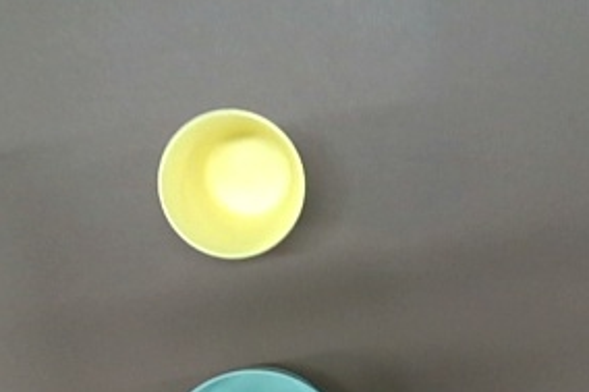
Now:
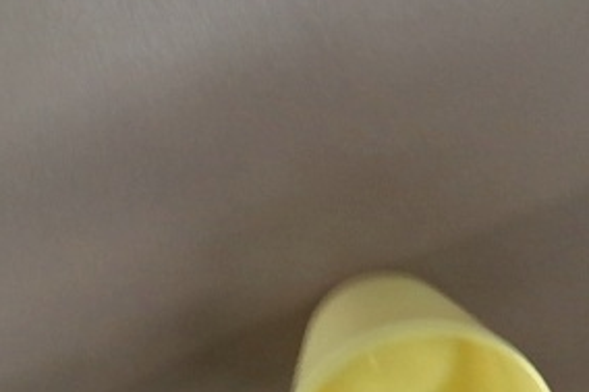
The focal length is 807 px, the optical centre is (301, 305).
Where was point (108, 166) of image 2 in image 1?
[114, 29]
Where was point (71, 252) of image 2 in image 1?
[82, 73]
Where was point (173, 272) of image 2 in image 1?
[136, 99]
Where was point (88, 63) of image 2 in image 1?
out of view
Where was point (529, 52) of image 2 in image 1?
[355, 16]
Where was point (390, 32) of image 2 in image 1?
out of view
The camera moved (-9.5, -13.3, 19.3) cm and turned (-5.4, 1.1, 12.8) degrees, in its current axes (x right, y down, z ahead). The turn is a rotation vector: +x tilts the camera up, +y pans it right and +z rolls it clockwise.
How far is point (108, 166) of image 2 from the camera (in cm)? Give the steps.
Same point in image 1: (114, 29)
Lens distortion: small
Corrected for the turn = (114, 29) rotated by (5.4, -1.1, -12.8) degrees = (23, -7)
Shift in y = -7 - 166 = -173 px
Pixels from centre = -7 - 305 = -312 px
Depth = (focal length · move down - pixels from centre · move ahead) / shift = (807 · (-13.3) - (-312) · 19.3) / (-173) = (-10733.1 - (-6021.6)) / (-173) = -4711.5 / (-173) = 27.2 cm
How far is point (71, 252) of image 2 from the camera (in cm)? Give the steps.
Same point in image 1: (82, 73)
Lens distortion: small
Corrected for the turn = (82, 73) rotated by (5.4, -1.1, -12.8) degrees = (2, 46)
Shift in y = 46 - 252 = -206 px
Pixels from centre = 46 - 305 = -259 px
Depth = (focal length · move down - pixels from centre · move ahead) / shift = (807 · (-13.3) - (-259) · 19.3) / (-206) = (-10733.1 - (-4998.7)) / (-206) = -5734.4 / (-206) = 27.8 cm
